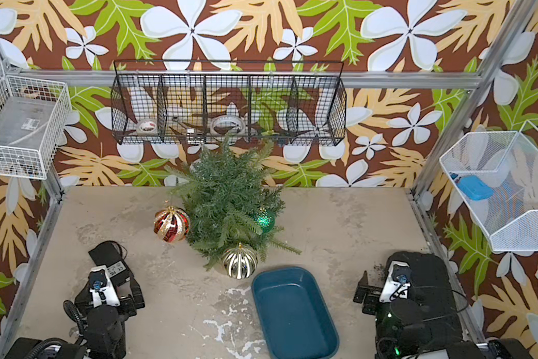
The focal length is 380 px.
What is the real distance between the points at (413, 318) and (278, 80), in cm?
62.5
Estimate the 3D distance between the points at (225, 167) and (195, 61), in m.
0.325
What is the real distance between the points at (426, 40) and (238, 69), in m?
0.449
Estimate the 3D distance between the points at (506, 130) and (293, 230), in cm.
56.9
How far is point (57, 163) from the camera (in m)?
1.185
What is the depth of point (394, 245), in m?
1.111
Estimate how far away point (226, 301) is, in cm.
98.3
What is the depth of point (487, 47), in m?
0.910
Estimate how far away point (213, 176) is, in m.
0.809
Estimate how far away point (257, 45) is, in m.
0.902
